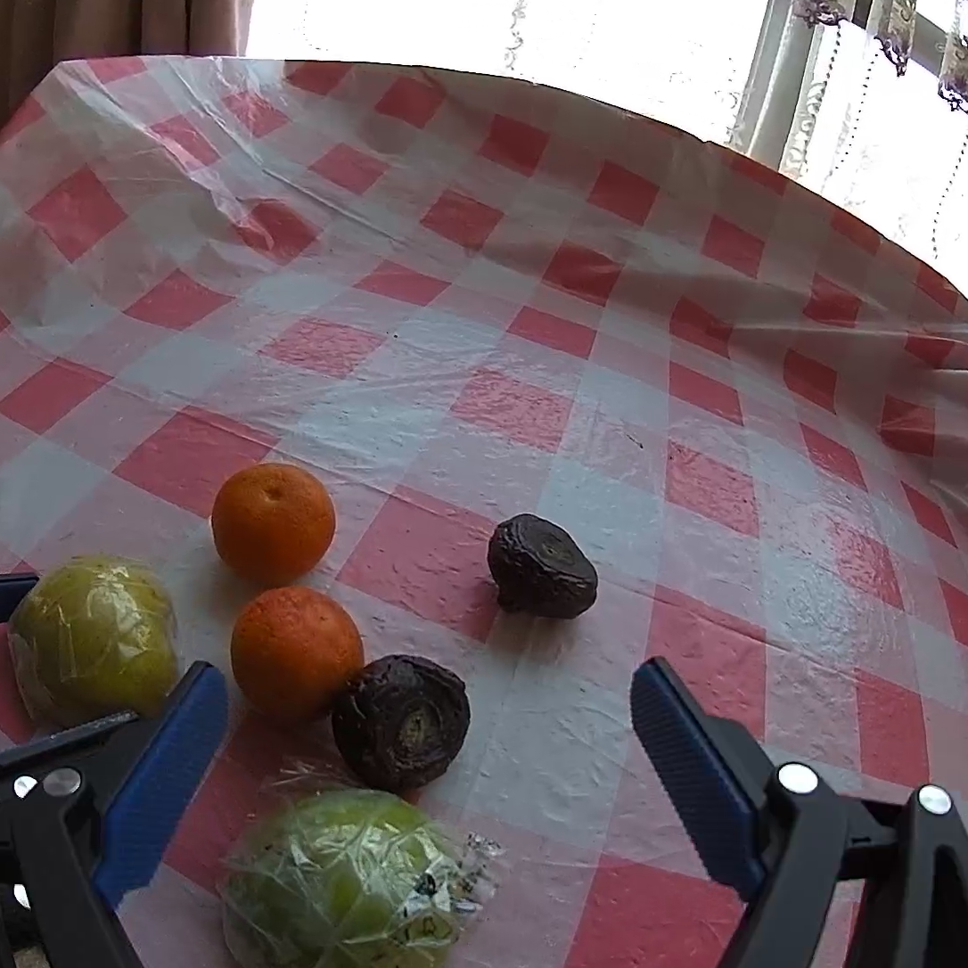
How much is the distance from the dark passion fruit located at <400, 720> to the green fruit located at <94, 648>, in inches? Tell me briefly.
3.4 inches

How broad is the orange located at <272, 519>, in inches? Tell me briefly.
It measures about 1.6 inches.

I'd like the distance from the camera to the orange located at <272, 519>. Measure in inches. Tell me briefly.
Estimated at 6.5 inches.

